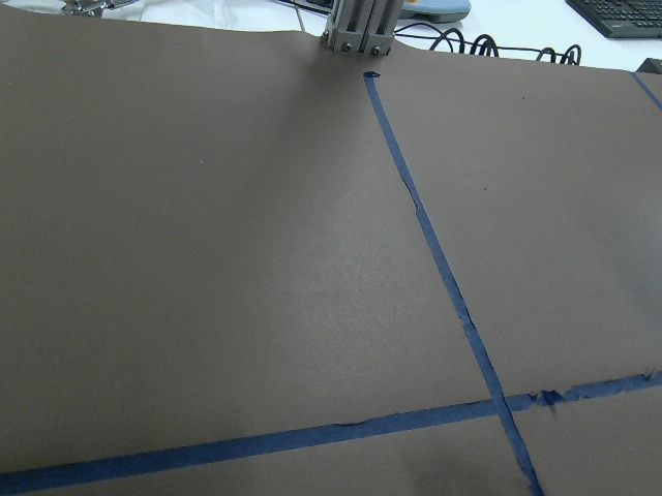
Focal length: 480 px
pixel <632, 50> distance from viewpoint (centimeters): 94.3
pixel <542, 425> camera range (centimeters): 30.5
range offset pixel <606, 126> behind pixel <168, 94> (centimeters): 13.7
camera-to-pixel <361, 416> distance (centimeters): 28.1
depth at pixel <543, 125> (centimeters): 51.4
